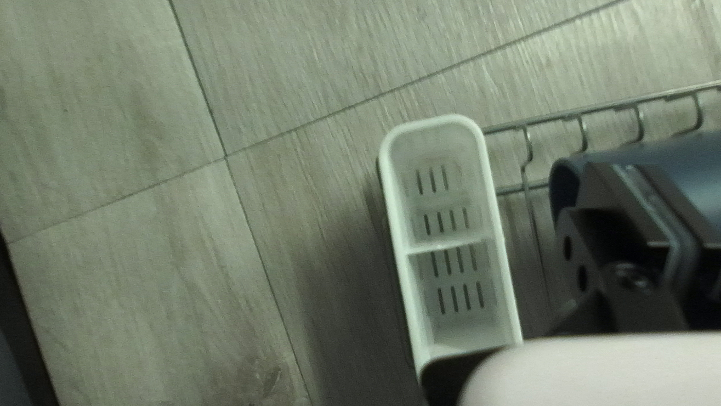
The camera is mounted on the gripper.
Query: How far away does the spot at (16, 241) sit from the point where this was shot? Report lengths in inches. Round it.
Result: It's about 15 in away.
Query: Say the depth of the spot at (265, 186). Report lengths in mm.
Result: That's 357 mm.
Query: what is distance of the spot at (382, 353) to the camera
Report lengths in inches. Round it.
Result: Approximately 14 in.
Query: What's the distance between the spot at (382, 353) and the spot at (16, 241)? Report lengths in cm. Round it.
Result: Roughly 25 cm in a straight line.
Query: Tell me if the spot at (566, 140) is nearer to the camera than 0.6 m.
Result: Yes.
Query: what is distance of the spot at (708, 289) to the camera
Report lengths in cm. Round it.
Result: 12 cm.
